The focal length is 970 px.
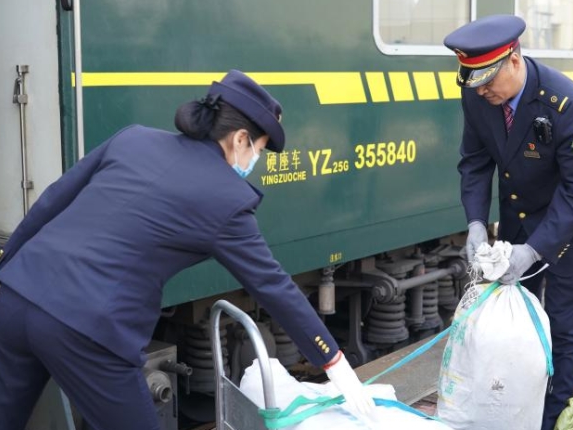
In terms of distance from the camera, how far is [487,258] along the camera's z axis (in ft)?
11.4

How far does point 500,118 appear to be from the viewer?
3767mm

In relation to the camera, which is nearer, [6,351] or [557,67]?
[6,351]

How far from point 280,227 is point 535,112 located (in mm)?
1336

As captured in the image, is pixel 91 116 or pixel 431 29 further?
pixel 431 29

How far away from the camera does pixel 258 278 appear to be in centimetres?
263

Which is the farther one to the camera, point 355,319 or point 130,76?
point 355,319

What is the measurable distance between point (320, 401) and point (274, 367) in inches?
13.8

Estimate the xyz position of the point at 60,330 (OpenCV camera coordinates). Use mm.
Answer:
(-585, 299, 2552)

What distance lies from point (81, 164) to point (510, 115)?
1750mm

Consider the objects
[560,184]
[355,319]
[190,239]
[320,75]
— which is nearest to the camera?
[190,239]

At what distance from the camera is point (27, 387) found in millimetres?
2781

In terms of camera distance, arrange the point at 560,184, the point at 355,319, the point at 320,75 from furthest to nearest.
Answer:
the point at 355,319
the point at 320,75
the point at 560,184

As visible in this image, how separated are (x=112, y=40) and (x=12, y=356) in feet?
4.78

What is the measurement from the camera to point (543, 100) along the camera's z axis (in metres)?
3.61

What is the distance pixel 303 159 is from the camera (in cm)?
455

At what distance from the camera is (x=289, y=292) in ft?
8.74

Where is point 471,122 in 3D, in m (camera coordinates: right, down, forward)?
(0.76, -0.38, 3.94)

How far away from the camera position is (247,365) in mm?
4933

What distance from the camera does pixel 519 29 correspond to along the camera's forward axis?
3.48 metres

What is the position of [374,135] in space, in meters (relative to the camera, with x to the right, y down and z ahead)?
(0.45, -0.41, 5.00)

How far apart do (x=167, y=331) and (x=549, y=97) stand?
2193 mm

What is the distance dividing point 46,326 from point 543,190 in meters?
2.10
